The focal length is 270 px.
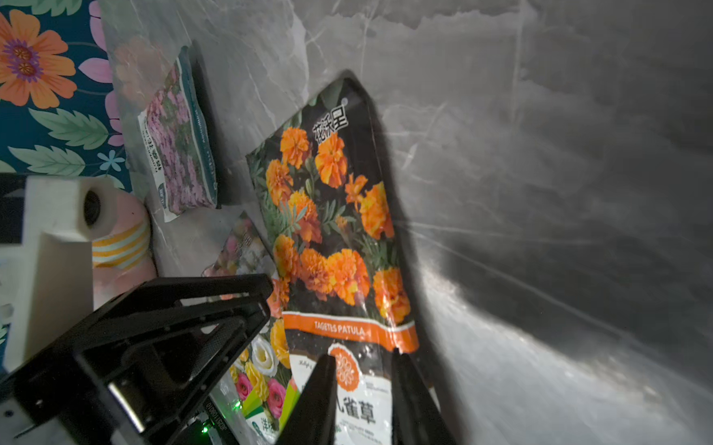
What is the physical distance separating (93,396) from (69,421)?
1.1cm

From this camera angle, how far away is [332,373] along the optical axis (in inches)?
3.53

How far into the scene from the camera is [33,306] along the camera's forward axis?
0.409 feet

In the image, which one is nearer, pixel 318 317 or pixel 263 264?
pixel 318 317

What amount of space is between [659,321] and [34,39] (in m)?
0.60

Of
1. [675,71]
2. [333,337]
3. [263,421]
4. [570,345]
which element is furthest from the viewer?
[263,421]

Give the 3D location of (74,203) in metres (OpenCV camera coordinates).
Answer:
(-0.139, -0.009, 0.132)

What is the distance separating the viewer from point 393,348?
12.2 cm

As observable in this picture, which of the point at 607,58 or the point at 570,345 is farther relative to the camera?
the point at 570,345

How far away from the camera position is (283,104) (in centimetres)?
15.1

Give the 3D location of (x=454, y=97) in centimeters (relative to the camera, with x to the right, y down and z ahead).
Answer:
(3.5, -4.1, 9.6)

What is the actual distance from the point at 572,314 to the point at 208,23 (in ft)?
0.81

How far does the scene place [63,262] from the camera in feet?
0.45

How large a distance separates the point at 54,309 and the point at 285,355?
0.422 feet

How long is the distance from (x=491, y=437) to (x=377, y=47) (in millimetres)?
158

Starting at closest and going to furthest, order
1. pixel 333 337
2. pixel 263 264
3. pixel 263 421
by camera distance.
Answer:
pixel 333 337 < pixel 263 264 < pixel 263 421

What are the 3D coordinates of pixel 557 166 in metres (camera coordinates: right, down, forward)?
(0.061, -0.016, 0.083)

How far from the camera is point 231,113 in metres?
0.19

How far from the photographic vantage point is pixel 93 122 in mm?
396

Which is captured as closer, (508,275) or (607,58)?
(607,58)

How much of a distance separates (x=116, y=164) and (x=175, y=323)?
17.09 inches

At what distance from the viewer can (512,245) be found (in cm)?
9.5

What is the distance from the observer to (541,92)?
0.08m
